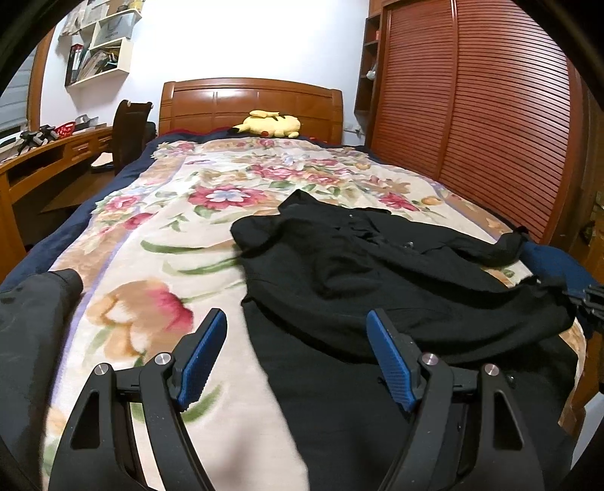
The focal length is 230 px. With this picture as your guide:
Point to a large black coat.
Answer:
[378, 272]

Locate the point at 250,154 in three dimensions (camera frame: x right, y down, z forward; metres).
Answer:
(-0.216, -0.488, 1.053)

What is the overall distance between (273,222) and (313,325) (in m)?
0.166

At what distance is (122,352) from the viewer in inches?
6.75

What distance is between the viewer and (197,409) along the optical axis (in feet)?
0.487

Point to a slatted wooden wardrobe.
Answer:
(483, 112)

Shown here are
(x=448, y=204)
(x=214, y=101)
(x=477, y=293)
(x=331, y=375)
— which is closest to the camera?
(x=331, y=375)

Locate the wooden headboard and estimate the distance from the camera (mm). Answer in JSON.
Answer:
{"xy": [249, 102], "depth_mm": 1337}

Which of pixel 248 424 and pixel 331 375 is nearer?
pixel 248 424

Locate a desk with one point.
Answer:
(50, 158)

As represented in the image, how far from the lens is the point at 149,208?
455 millimetres

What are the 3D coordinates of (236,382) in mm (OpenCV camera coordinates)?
(-51, 111, 178)

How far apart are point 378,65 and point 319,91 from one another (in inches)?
19.81

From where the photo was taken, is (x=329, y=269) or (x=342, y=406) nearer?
(x=342, y=406)

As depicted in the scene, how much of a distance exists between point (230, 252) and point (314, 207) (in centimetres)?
20.6

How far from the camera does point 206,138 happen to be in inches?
47.47

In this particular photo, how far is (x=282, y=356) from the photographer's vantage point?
0.196 m

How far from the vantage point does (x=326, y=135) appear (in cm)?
158.8

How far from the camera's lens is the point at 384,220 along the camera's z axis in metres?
0.458

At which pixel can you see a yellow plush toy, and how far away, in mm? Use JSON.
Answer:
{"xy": [269, 123], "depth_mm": 1301}

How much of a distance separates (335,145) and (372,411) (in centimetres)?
169.6

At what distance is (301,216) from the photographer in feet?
1.382
